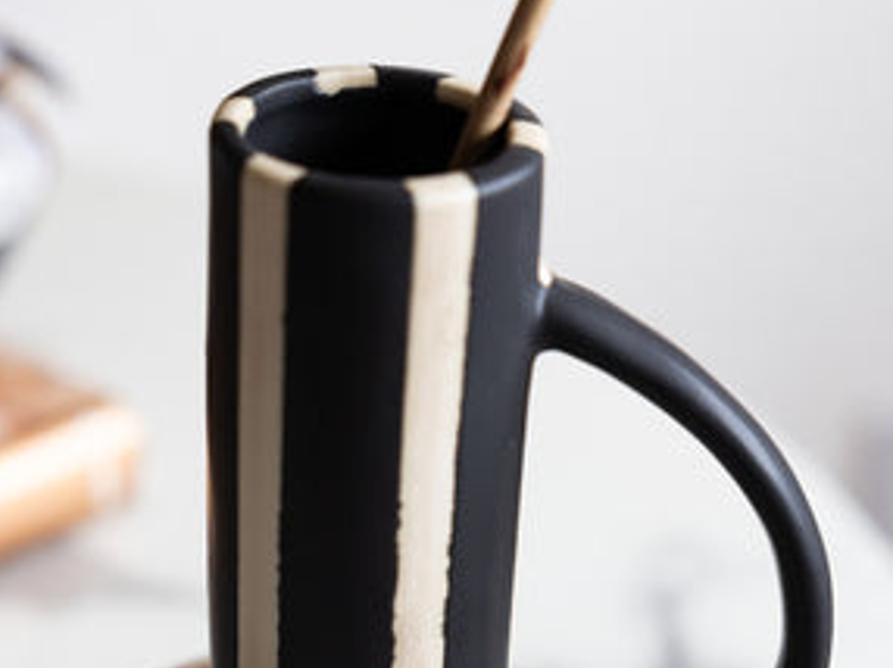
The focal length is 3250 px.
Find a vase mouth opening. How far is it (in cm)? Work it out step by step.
Pixel: (370, 126)
Edges: (213, 117), (544, 138)
Size in the image = √((544 − 213)² + (138 − 117)²) = 332 px
True size ≈ 6.3 cm
Distance = focal length × true size ÷ size in the image = 3250 × 6.3 ÷ 332 = 61.7 cm
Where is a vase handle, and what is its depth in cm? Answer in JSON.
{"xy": [791, 557], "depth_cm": 63.1}
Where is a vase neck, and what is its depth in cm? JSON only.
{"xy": [366, 472], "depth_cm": 60.7}
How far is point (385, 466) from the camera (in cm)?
60.6
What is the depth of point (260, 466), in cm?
61.3
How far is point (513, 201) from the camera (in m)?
0.59
